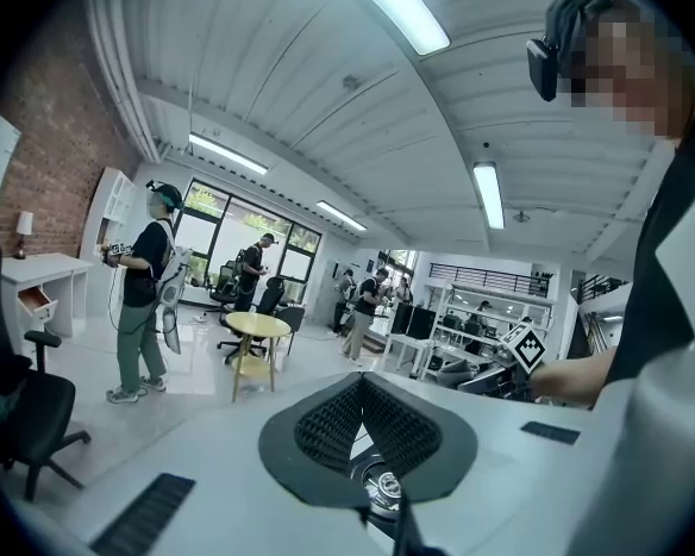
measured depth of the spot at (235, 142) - 2.3 m
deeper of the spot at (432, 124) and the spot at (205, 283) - the spot at (205, 283)
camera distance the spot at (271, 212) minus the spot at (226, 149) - 2.5 m
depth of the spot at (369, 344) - 4.3 m
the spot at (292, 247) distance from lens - 4.9 m
